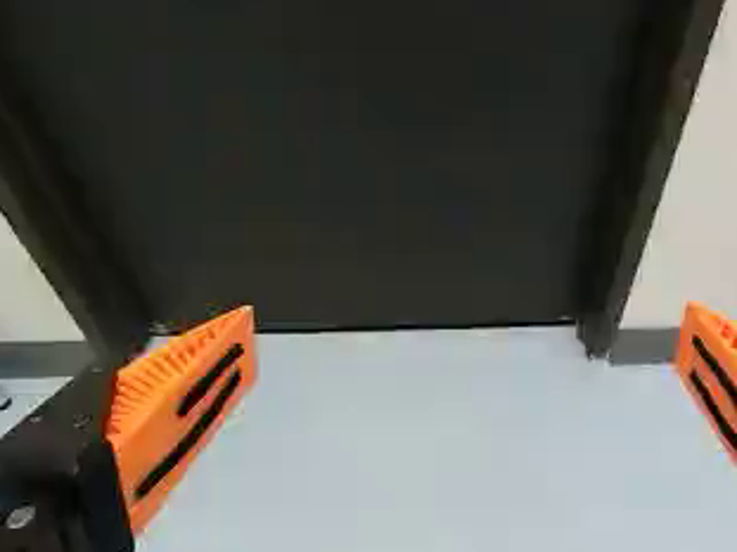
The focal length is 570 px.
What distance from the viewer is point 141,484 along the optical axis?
0.14 meters

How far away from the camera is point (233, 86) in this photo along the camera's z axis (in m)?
0.82

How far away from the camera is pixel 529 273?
3.539 feet

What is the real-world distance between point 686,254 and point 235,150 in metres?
0.77

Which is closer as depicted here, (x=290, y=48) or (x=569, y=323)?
(x=290, y=48)

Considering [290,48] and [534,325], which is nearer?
[290,48]

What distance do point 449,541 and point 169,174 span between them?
73.9cm

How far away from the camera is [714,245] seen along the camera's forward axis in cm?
87.9

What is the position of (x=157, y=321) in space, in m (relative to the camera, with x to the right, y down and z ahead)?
(-0.429, 0.083, 1.276)

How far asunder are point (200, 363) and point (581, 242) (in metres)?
0.95

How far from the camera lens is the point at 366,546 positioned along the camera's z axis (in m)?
0.96

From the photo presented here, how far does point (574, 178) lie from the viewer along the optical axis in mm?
891

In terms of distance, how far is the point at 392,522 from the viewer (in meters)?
0.98

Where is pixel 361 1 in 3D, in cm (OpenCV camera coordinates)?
(-1.1, -36.0, 70.4)

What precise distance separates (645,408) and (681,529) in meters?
0.21

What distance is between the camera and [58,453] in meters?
0.13

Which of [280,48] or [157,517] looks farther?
[157,517]

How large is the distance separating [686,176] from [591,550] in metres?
0.60

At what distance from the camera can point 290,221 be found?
3.397 feet

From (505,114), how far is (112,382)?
759 millimetres

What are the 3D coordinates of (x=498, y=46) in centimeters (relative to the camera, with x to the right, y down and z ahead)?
(17.9, -31.9, 73.0)
